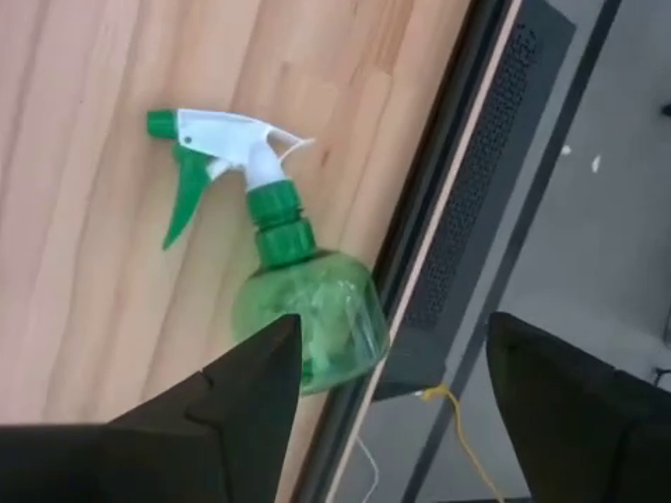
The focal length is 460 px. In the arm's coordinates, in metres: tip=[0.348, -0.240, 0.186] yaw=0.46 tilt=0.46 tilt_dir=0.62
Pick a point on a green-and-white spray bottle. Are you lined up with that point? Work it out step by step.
Green-and-white spray bottle: at (311, 281)
Spot straight below the gripper: (232, 201)
Offset right in the picture ≈ 0.027 m
Offset up in the picture ≈ -0.036 m
Picture right, in the arm's axes = (cos(yaw), sin(yaw)) = (cos(0.46), sin(0.46)) = (0.896, 0.444)
Picture up, in the arm's axes = (-sin(yaw), cos(yaw)) = (-0.444, 0.896)
Move = offset right * picture right + offset up * picture up = 0.027 * (0.896, 0.444) + (-0.036) * (-0.444, 0.896) = (0.040, -0.020) m
New position = tip + move = (0.348, -0.240) + (0.040, -0.020) = (0.388, -0.260) m
Distance to move = sqrt(0.040^2 + (-0.020)^2) = 0.045 m
Lined up (within 0.02 m)? 0.045 >= 0.02, so no
